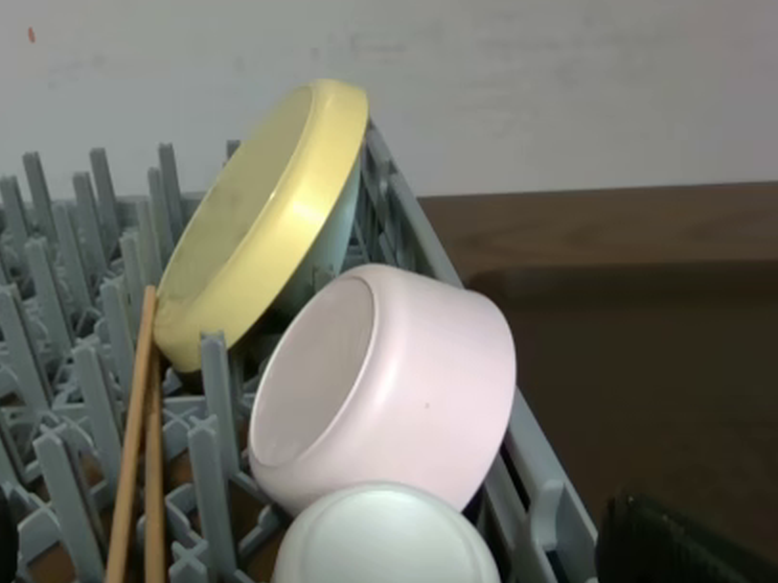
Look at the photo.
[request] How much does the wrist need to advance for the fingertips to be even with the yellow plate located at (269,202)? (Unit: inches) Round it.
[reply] approx. 8 in
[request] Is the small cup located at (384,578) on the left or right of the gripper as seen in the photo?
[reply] right
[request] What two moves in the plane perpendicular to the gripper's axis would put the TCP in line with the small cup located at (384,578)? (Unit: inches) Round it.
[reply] 1 in to the right / 2 in down
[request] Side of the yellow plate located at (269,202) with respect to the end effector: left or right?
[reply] left
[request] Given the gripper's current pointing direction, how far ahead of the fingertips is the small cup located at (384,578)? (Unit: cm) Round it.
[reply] approx. 4 cm
